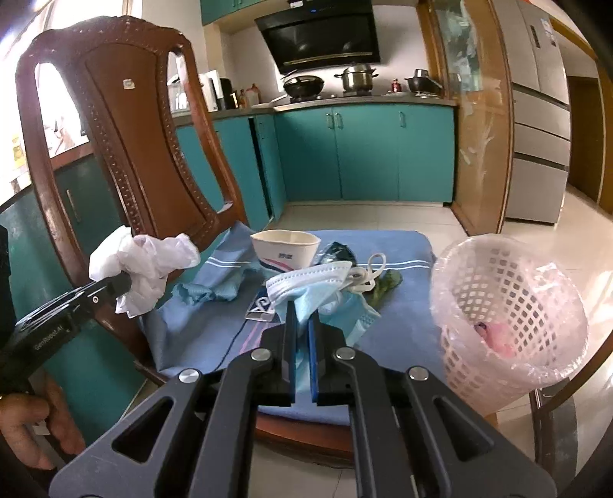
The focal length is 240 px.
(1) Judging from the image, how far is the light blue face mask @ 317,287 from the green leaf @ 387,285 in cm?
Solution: 24.2 cm
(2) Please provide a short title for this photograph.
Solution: Robotic Grippers Sorting Waste in a Kitchen
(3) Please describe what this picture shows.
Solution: A black gripper reaches over a chair covered with a blue cloth and discarded items, while a second, hand-held gripper holds a crumpled white wad in a kitchen.
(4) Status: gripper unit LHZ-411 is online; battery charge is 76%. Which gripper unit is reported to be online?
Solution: LHZ-411
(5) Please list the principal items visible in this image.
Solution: Grippers, wooden chair, blue cloth, paper cup, face mask, waste basket, cabinets, pots, refrigerator
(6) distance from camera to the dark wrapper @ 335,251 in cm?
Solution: 33.6 cm
